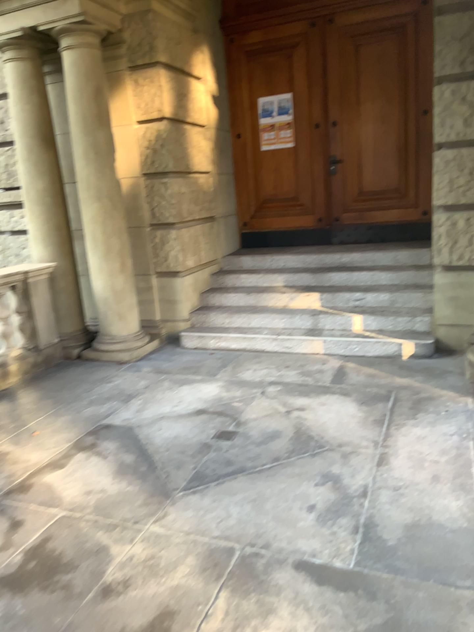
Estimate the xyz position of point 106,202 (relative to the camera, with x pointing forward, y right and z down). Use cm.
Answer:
(500, -124, -102)

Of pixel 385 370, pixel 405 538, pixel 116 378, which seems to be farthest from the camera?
pixel 116 378

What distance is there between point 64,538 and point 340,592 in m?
1.31

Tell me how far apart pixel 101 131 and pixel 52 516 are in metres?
3.55

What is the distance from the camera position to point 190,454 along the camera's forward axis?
10.5 feet

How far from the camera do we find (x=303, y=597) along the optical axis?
79.6 inches

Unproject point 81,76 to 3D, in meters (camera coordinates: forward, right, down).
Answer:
(4.70, -1.39, -2.10)

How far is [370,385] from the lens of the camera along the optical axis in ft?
13.3

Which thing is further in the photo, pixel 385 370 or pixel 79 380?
pixel 79 380

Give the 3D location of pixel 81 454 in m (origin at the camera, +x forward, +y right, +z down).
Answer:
(3.31, -0.98, 0.92)

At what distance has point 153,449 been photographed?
3.30 m

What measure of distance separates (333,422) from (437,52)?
309 centimetres

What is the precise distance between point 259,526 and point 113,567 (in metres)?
0.68

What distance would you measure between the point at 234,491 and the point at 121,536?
0.62 m

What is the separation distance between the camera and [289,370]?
450cm

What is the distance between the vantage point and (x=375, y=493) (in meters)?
2.64

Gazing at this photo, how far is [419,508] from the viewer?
2492 millimetres

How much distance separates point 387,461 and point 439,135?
273 cm

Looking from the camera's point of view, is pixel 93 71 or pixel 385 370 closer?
pixel 385 370

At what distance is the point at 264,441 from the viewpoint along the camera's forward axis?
3285 mm

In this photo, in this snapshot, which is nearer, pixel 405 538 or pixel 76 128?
pixel 405 538

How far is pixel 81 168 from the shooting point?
192 inches

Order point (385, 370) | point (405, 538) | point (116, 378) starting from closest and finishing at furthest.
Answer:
point (405, 538) < point (385, 370) < point (116, 378)
